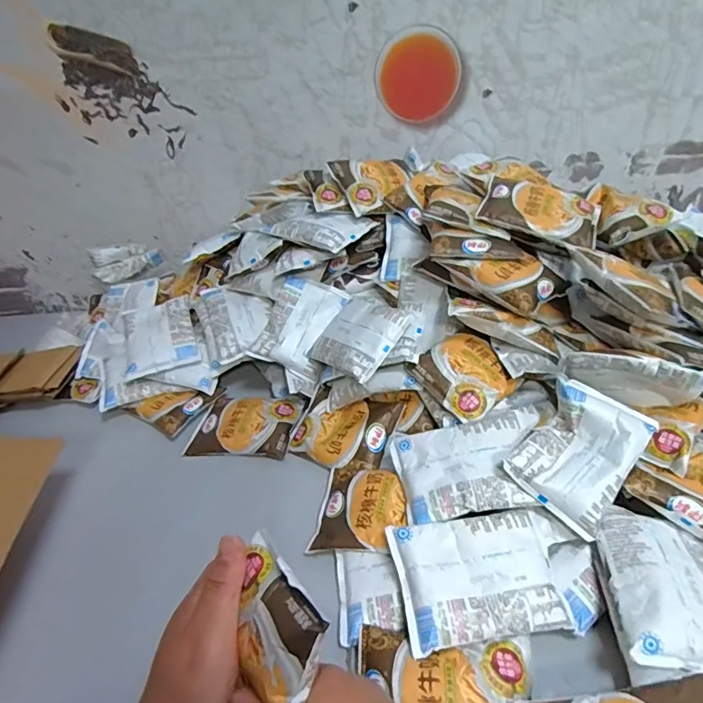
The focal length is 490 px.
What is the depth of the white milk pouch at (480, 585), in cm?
39.7
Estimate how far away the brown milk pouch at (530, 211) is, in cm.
55.4
